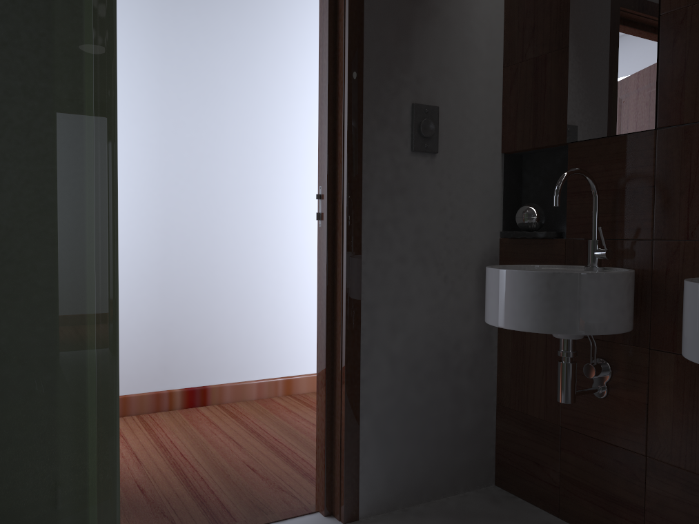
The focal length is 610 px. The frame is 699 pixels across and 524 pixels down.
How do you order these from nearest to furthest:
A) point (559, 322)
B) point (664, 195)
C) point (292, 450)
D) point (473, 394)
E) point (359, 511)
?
point (559, 322) < point (664, 195) < point (359, 511) < point (473, 394) < point (292, 450)

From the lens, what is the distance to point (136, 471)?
2454mm

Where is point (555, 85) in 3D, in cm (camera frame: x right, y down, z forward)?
(70, -60, 207)

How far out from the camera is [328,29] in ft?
6.59

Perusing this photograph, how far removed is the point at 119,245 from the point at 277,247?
875 mm

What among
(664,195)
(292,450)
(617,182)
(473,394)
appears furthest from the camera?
(292,450)

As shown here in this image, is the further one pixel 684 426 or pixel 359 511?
pixel 359 511

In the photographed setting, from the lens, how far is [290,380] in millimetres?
3626

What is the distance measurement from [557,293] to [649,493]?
70 centimetres

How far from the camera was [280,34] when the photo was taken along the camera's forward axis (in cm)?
353

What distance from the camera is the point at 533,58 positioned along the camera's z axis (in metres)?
2.16

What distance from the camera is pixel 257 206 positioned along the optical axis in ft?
11.5

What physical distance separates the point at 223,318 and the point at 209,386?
38cm

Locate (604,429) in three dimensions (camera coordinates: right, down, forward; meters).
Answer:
(0.80, 0.53, 1.92)

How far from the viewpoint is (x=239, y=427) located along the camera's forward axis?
3.02 meters

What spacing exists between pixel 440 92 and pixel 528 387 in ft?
3.60

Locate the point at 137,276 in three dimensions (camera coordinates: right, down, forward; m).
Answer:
(-1.11, 0.08, 3.20)

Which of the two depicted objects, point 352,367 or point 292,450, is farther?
point 292,450

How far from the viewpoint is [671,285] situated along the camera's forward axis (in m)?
1.72

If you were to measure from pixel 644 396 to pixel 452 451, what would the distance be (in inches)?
28.8

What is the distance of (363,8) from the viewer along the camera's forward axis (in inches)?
78.0

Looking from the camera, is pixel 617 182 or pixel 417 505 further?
pixel 417 505

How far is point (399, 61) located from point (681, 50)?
841 mm
